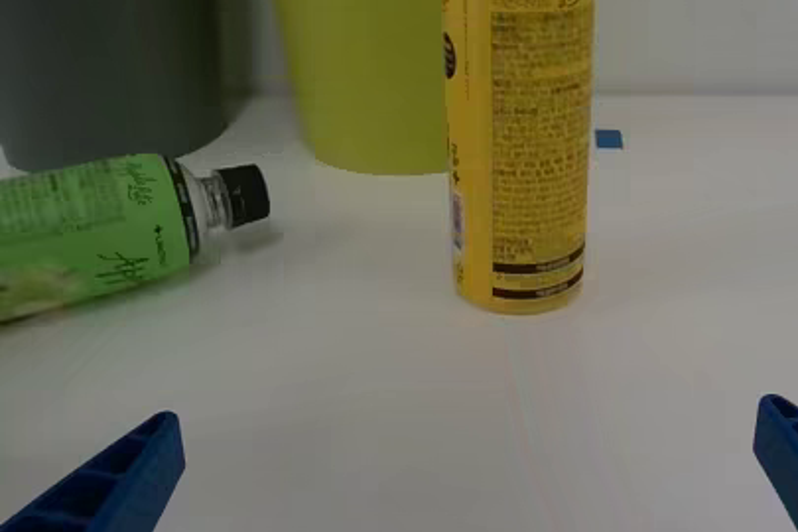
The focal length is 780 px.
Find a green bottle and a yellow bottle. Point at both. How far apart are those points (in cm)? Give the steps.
Green bottle: pixel (107, 231), depth ≈ 35.0 cm
Yellow bottle: pixel (521, 101), depth ≈ 31.0 cm
Offset across the image ≈ 19.3 cm
Depth offset = 35.0 − 31.0 = 4.0 cm
Total distance = √(offset across the image² + depth offset²) = √(19.3² + 4.0²) = 19.7 cm
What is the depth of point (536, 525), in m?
0.248
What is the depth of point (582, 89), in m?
0.322
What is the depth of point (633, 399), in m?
0.303
